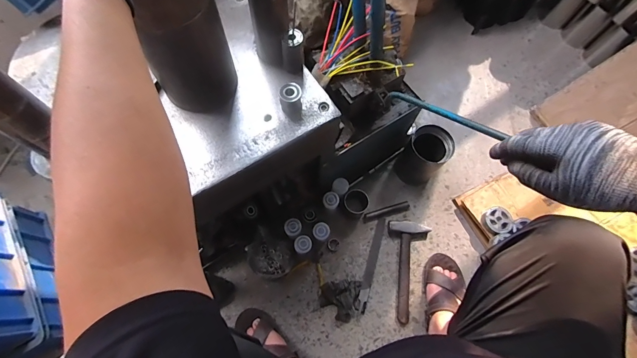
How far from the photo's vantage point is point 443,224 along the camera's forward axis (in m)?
0.96

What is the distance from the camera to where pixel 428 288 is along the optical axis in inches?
34.09

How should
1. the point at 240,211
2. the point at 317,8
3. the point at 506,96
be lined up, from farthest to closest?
the point at 506,96 > the point at 240,211 > the point at 317,8

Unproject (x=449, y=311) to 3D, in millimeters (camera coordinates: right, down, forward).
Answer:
(318, 324, 781)

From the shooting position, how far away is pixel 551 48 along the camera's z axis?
4.115 ft

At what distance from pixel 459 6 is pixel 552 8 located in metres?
0.35

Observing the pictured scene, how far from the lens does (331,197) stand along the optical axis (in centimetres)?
84.6

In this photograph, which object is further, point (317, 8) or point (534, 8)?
point (534, 8)

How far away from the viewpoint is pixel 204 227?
0.76 meters

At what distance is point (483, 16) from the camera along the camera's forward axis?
1.22 meters

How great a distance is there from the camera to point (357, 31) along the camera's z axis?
0.66 metres

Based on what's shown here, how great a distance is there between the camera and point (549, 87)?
1170 mm

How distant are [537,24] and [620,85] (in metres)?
0.44

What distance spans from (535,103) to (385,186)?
2.085 ft

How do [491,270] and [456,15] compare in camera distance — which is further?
[456,15]

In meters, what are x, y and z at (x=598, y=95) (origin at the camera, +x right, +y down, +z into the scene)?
(0.897, -0.268, 1.024)

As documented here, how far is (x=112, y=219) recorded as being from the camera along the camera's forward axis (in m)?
0.20

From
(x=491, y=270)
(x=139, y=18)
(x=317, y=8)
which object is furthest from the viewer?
(x=317, y=8)

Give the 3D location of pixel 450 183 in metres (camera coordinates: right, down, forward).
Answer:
(0.417, 0.013, 1.009)

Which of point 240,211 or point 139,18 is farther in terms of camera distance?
point 240,211

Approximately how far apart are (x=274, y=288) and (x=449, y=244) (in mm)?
519

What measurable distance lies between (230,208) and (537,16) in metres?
1.41

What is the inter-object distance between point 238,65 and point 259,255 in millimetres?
499
